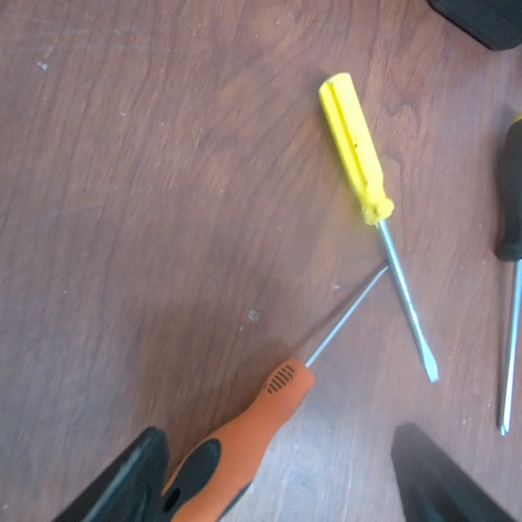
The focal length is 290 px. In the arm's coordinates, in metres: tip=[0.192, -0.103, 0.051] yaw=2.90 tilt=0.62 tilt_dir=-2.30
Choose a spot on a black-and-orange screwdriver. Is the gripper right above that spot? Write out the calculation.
Black-and-orange screwdriver: pixel (255, 416)
Spot straight below the gripper: (259, 397)
Gap right in the image ≈ -0.002 m
Gap up in the image ≈ -0.007 m
Image right, in the arm's axes = (cos(yaw), sin(yaw)) = (cos(2.90), sin(2.90)) = (-0.971, 0.239)
Image up, in the arm's axes = (-sin(yaw), cos(yaw)) = (-0.239, -0.971)
Move = gap right × image right + gap up × image up = -0.002 × (-0.971, 0.239) + (-0.007) × (-0.239, -0.971) = (0.004, 0.006) m
Goal = tip + move = (0.192, -0.103) + (0.004, 0.006) = (0.196, -0.097) m
Distance to move = √(0.004² + 0.006²) = 0.007 m
Lined up (within 0.02 m)? 0.007 < 0.02, so yes
